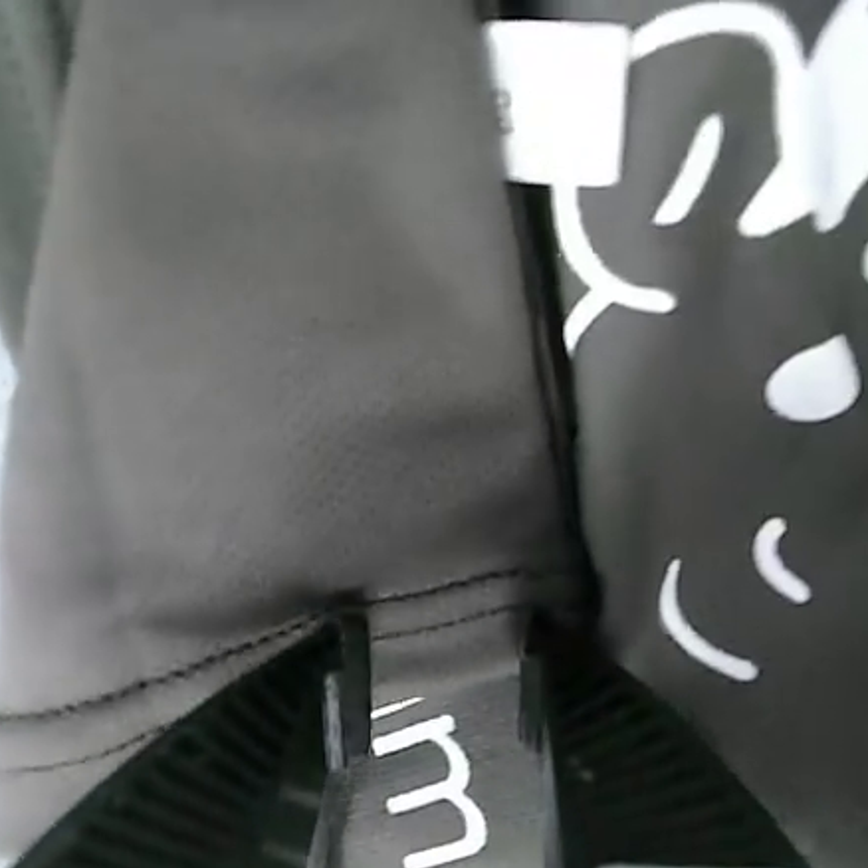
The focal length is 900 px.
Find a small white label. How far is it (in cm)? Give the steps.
Location: (559, 104)
Edge pixels: (500, 103), (623, 103)
Size in pixels = 623 - 500 = 123 px
Real size ≈ 1.3 cm
Depth = focal length × real size / size in pixels = 900 × 1.3 / 123 = 9.5 cm
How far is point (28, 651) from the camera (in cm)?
13.1
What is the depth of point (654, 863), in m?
0.080
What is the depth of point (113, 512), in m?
0.123
